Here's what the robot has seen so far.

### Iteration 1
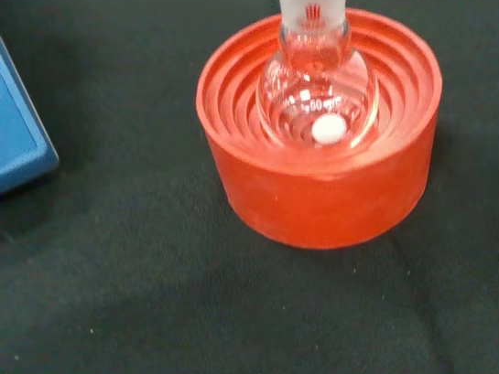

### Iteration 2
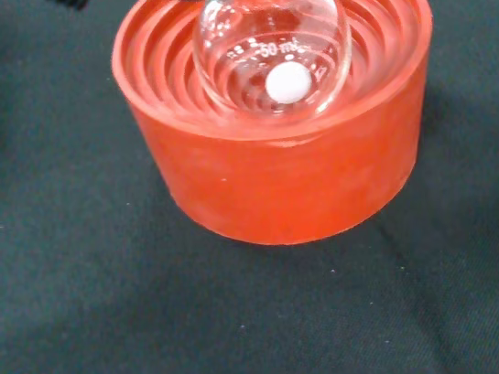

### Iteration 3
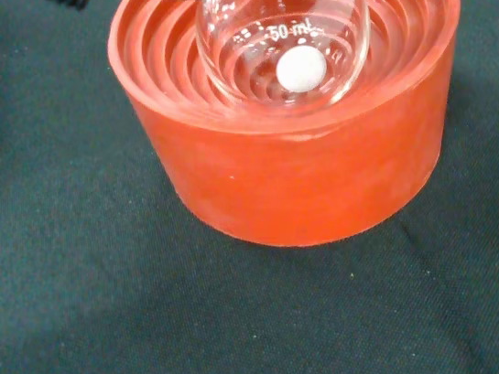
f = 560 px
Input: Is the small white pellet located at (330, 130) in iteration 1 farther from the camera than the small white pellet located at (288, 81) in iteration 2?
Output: yes
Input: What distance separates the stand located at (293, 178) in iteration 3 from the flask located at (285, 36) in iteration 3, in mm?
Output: 36 millimetres
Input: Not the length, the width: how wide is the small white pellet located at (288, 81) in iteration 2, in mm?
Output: 13 millimetres
